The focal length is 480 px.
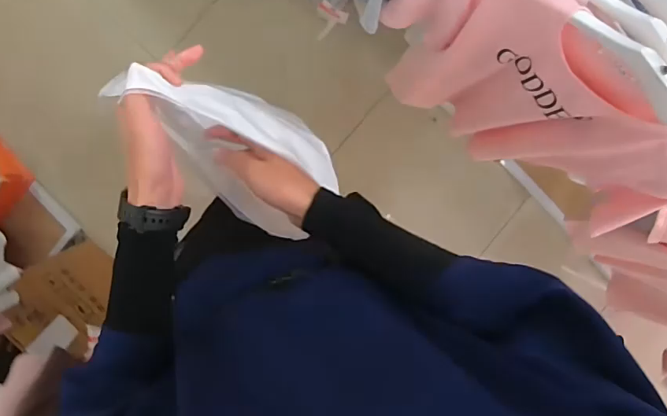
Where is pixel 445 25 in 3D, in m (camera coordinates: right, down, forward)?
(0.152, -0.236, 0.594)

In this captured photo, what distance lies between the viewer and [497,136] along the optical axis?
2.795 feet

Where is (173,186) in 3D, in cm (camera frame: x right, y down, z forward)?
(-14.0, -1.8, 40.9)

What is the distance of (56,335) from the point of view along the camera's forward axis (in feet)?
2.990

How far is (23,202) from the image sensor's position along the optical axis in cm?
133.5

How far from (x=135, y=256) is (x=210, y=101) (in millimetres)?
156

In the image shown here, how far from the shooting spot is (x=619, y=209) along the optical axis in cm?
65.9

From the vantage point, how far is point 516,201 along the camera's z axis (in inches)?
61.49

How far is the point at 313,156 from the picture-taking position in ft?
1.748

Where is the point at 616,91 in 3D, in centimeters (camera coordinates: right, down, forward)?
(32.8, -11.9, 47.3)

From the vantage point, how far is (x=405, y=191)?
164.6cm

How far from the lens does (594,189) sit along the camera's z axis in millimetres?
713

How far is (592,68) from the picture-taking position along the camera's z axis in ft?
1.579
